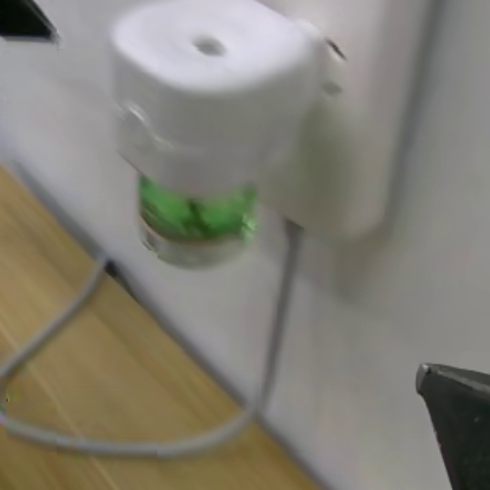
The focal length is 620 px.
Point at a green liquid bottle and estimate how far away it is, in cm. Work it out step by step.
Pixel: (194, 232)
Edges: (140, 220), (253, 230)
Size in pixels = sqrt((253 - 140)^2 + (230 - 220)^2) = 113 px
Real size: about 4.3 cm
Distance from the camera = focal length * real size / size in pixels = 620 * 4.3 / 113 = 23.6 cm
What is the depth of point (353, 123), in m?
0.22
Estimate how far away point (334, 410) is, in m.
0.35
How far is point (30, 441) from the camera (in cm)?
37.3
